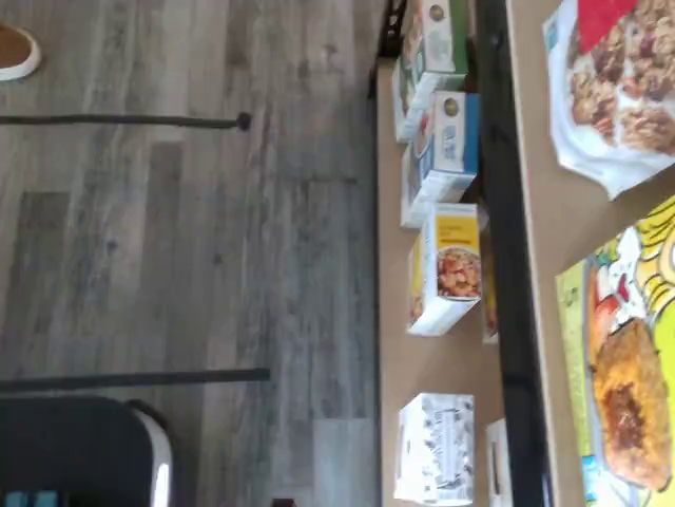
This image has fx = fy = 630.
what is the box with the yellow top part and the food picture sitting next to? it's on the shelf next to a blue and white box.
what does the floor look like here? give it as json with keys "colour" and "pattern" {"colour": "grey", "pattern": "wood planks"}
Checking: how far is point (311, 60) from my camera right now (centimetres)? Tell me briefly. Point (311, 60) lies at roughly 124.6 cm from the camera.
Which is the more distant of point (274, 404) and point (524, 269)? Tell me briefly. Of point (274, 404) and point (524, 269), the more distant from the viewpoint is point (274, 404).
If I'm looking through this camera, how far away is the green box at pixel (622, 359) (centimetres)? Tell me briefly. The green box at pixel (622, 359) lies at roughly 26.3 cm from the camera.
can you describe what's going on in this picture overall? it's a tilted view looking down at a shelf unit on the right, with small food boxes on a lower shelf and bigger, colourful food packages on the one above. the left side is mostly grey wood-look floor with two dark strips across it. part of a brown shoe shows at the top left, and a dark object with a pale rim is at the bottom left.
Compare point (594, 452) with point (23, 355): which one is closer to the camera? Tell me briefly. Between point (594, 452) and point (23, 355), the one closer to the camera is point (594, 452).
